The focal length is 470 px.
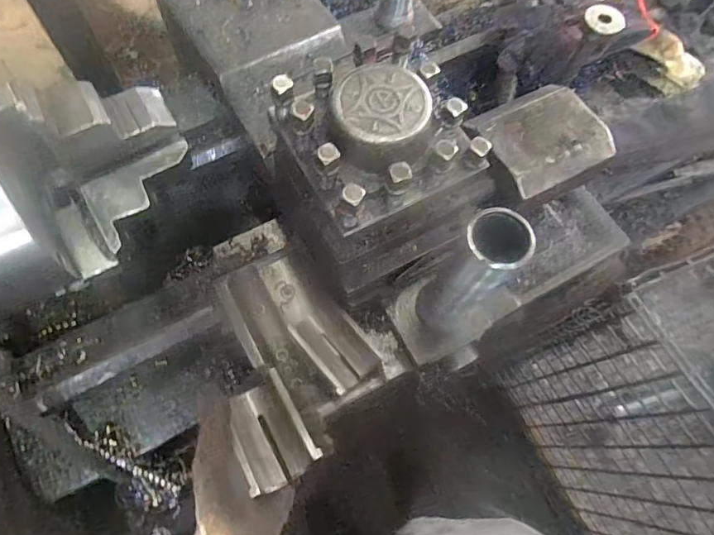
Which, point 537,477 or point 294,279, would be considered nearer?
point 294,279

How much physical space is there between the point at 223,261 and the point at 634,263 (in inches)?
56.48

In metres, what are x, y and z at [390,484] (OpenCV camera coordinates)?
(0.082, 0.591, 1.333)

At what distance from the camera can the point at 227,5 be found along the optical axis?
62.4 cm

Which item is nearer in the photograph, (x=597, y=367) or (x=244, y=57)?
(x=244, y=57)

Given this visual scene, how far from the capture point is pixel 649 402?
53.66 inches

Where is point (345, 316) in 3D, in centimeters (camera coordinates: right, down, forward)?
(-1.6, 5.2, 52.1)

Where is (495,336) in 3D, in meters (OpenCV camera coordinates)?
(0.372, 0.185, 1.337)

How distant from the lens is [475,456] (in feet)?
4.31

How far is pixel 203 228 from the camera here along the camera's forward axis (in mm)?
716

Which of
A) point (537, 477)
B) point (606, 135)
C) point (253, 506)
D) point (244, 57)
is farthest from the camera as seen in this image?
point (537, 477)

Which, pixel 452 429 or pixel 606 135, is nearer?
pixel 606 135

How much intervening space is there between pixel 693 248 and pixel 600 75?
3.593 feet

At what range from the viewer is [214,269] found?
1.917ft

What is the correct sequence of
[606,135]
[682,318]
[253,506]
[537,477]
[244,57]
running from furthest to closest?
[682,318] > [537,477] > [244,57] > [606,135] > [253,506]

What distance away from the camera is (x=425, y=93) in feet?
1.30

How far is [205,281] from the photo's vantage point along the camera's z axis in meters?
0.58

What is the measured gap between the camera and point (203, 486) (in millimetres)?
371

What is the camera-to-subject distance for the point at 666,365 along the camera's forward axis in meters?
1.38

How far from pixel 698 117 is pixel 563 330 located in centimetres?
77.4

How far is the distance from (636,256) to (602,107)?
105.6 cm

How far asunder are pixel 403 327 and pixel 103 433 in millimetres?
388

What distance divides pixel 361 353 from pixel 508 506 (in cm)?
97.4
